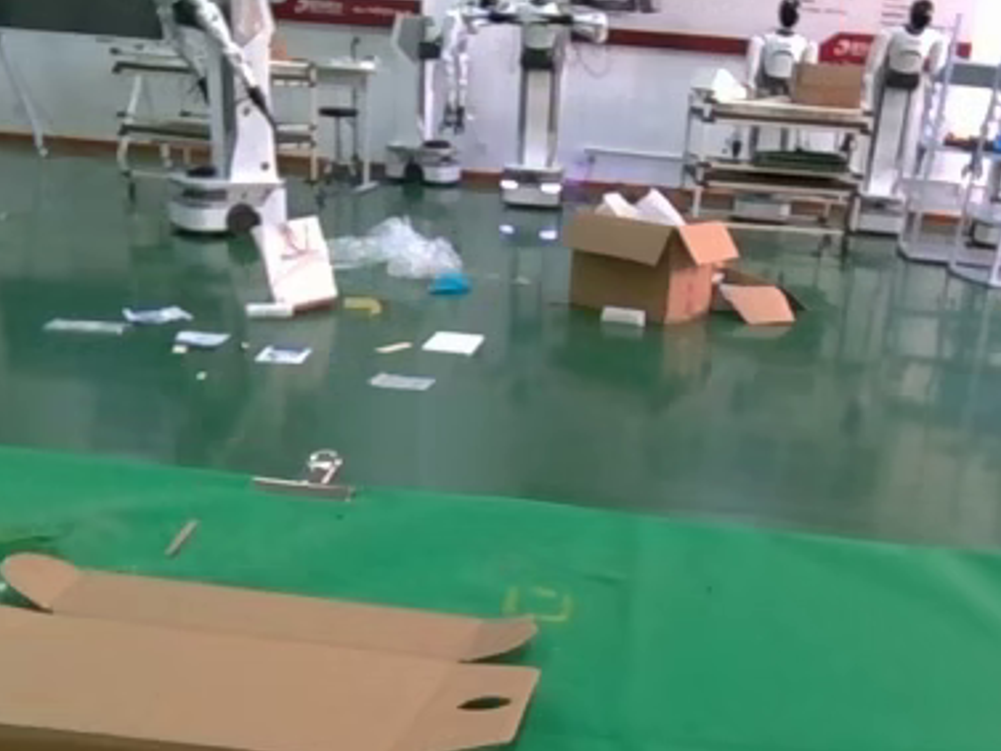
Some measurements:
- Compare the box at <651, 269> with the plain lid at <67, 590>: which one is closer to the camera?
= plain lid
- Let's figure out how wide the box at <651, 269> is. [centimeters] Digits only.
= 32.4
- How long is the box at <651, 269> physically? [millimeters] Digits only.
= 547
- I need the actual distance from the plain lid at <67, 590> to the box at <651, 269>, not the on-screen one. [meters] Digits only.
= 3.529
